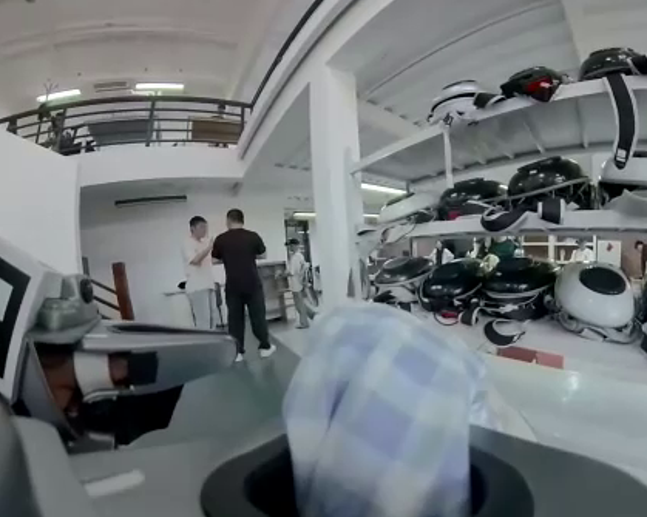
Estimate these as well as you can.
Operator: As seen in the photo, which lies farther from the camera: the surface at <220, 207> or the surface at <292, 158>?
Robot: surface at <220, 207>
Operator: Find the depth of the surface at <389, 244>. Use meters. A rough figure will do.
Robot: 1.0
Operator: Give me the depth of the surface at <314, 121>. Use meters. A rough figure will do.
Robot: 1.5
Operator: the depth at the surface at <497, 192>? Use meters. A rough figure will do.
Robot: 0.9
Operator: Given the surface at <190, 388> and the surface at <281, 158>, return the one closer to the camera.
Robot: surface at <190, 388>
